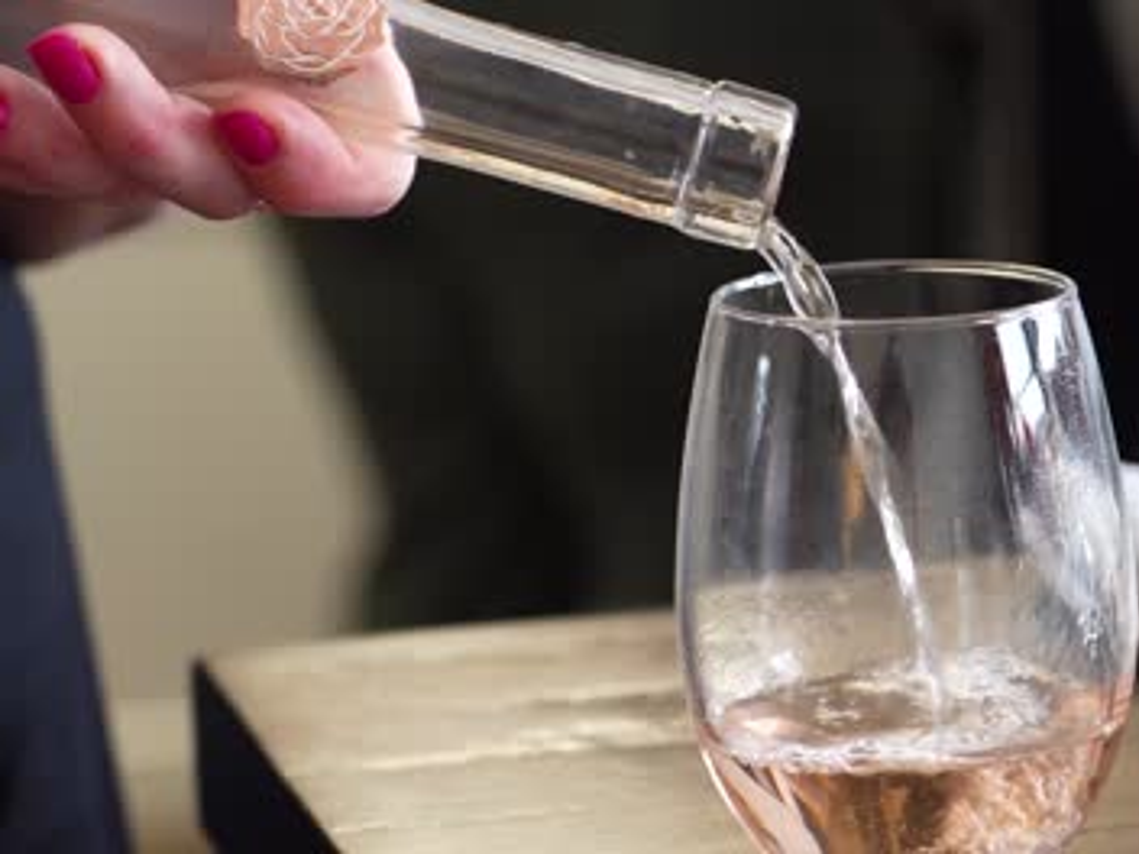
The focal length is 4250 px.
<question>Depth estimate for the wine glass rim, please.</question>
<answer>Maybe 87.3 centimeters.</answer>
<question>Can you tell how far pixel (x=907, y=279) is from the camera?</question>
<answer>88.1 centimeters or so.</answer>
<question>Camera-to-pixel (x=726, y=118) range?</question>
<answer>It's 88.9 centimeters away.</answer>
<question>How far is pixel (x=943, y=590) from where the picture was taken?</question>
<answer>It's about 82.4 centimeters away.</answer>
